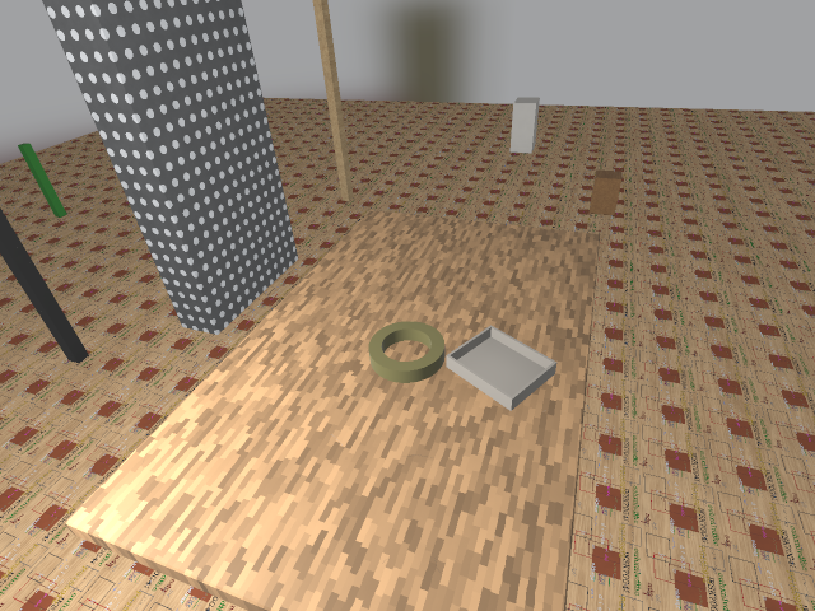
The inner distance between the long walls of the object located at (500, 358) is 93 mm.
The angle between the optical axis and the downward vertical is 54 degrees.
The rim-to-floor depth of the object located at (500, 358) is 19 mm.
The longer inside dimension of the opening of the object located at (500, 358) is 114 mm.
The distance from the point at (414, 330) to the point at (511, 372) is 163 mm.
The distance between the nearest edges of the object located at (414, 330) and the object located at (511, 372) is 7 mm.
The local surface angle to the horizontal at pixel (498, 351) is 0 degrees.
